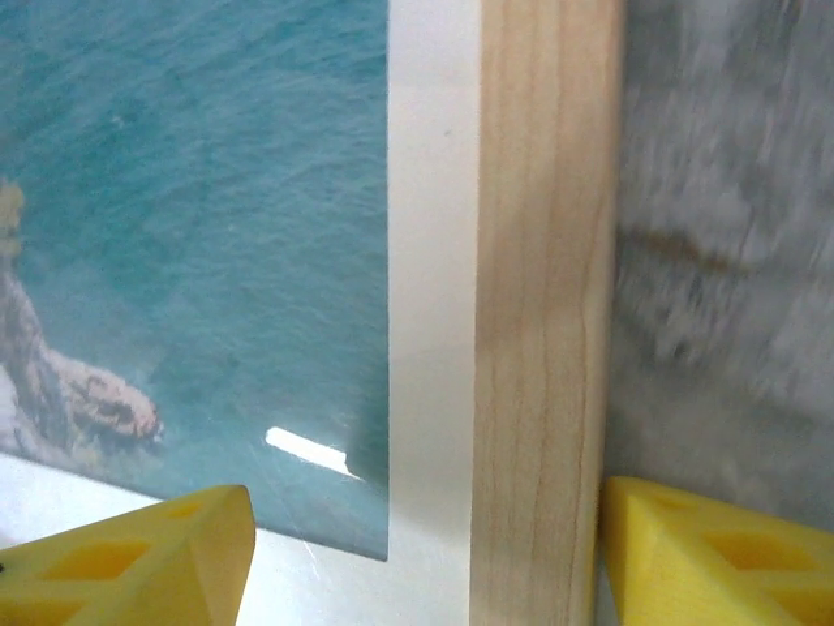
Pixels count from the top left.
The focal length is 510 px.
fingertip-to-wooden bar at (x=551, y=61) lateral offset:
right 0.8in
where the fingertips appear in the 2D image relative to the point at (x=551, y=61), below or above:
below
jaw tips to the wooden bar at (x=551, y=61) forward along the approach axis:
0.7in
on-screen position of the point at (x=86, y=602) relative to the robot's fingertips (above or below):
below
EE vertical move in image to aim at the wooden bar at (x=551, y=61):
up
